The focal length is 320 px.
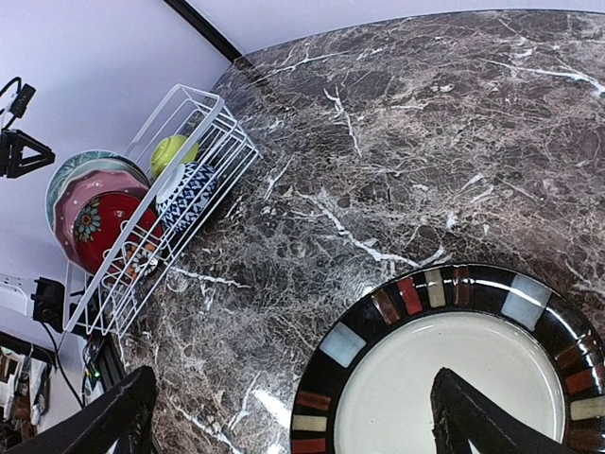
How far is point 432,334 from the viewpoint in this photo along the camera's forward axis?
0.659ft

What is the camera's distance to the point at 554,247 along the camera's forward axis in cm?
17.9

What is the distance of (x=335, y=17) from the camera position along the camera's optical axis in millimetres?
531

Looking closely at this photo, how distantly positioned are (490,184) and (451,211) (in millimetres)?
41

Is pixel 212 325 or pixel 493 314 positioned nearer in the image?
pixel 493 314

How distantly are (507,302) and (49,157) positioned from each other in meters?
0.61

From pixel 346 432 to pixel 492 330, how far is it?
12.5cm

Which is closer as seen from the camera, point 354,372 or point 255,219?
point 354,372

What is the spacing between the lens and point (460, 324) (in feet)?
0.62

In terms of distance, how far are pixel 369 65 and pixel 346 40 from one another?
0.393 feet

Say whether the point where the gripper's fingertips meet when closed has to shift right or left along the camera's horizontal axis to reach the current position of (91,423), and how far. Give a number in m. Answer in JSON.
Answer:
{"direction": "left", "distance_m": 0.049}

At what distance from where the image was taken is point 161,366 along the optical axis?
0.39m

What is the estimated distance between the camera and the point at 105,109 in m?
0.68

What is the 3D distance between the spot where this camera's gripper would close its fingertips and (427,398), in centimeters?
13.9

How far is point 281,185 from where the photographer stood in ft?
1.31

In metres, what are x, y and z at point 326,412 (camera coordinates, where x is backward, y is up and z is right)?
(-0.213, -0.137, 0.025)

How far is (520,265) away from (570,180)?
8.4 cm

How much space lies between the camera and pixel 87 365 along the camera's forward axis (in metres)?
0.52

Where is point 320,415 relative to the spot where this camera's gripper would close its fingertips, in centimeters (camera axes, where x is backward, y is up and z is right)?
(-11.9, -8.8, 2.0)

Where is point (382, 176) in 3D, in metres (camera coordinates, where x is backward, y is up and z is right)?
(-0.310, 0.051, 0.088)

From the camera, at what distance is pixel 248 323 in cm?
32.9

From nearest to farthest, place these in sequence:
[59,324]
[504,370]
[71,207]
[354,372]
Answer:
1. [504,370]
2. [354,372]
3. [71,207]
4. [59,324]

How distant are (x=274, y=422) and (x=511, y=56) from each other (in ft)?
1.46

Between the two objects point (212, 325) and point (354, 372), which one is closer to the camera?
point (354, 372)

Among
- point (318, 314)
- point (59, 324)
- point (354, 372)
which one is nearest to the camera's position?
point (354, 372)

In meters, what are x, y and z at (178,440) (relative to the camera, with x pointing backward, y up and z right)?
(-0.307, -0.249, -0.135)

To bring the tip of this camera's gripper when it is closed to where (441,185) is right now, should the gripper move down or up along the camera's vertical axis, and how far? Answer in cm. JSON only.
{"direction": "up", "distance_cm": 8.9}
